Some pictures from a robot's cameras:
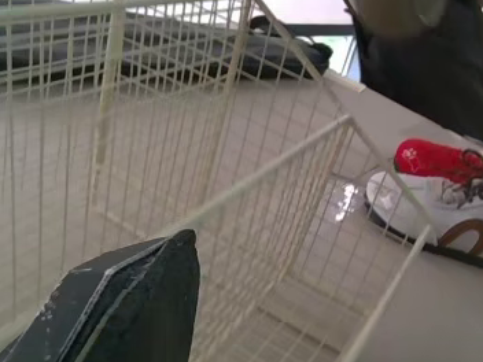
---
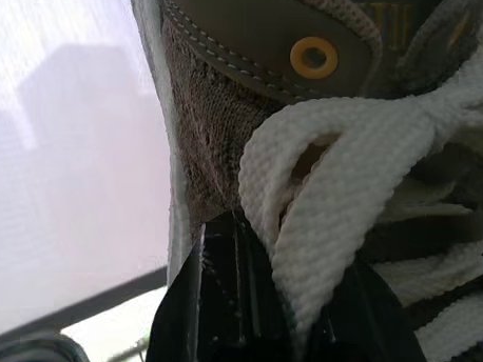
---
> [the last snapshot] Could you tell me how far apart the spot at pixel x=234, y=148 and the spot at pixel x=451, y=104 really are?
43 millimetres.
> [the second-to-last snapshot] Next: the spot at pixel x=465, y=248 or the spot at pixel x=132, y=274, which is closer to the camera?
The spot at pixel x=132, y=274.
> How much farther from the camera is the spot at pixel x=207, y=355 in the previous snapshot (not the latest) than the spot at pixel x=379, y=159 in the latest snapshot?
237 millimetres.
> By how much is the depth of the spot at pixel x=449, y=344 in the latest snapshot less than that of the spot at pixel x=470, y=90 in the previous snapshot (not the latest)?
791 millimetres.
